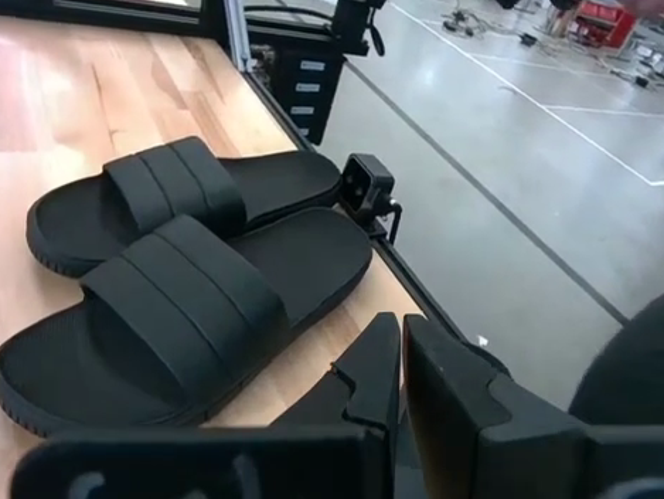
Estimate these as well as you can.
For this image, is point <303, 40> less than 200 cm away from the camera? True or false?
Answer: True.
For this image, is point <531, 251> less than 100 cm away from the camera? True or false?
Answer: False.
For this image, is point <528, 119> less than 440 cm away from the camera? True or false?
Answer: True.
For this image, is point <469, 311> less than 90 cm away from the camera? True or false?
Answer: False.
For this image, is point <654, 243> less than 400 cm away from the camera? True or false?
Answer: True.
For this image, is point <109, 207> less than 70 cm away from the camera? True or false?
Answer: True.
